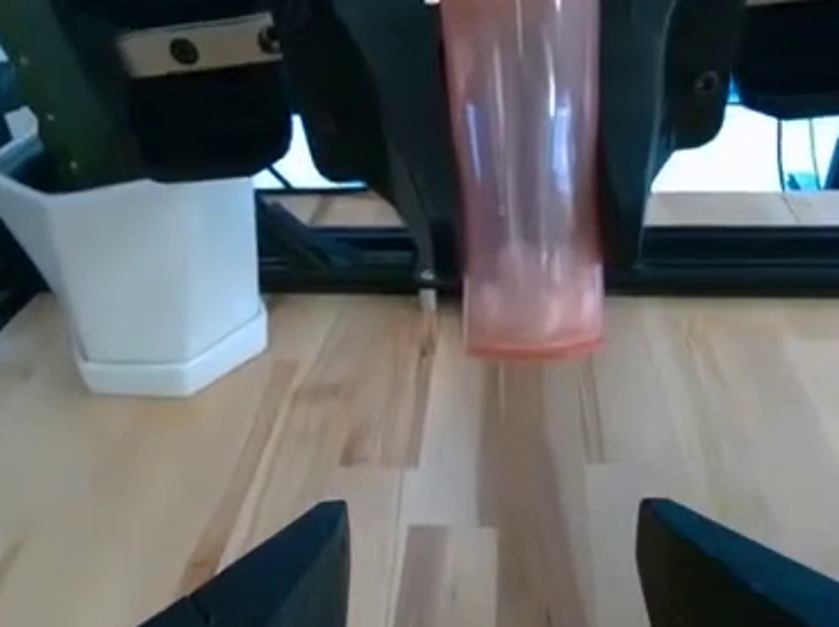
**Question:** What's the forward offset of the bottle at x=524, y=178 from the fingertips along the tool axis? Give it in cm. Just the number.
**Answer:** 2

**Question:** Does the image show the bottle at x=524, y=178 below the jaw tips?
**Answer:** no

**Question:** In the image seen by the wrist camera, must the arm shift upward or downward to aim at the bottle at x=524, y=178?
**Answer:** up

